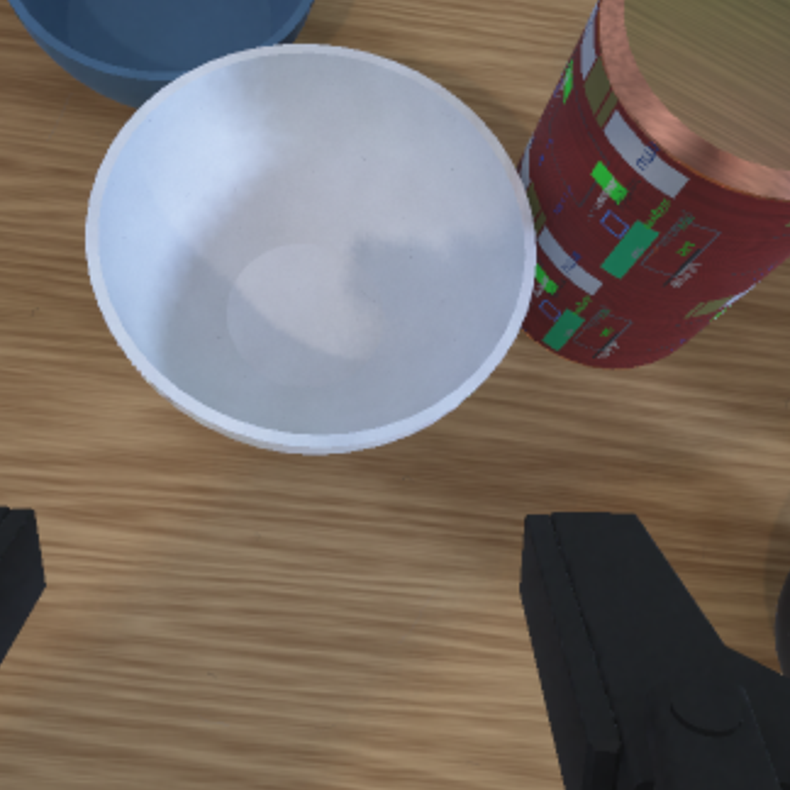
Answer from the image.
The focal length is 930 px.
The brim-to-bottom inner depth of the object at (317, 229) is 52 mm.
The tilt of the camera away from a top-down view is 20 deg.
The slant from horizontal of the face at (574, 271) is 90 deg.
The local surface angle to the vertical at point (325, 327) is 90 deg.
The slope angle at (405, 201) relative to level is 54 deg.
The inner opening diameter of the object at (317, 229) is 104 mm.
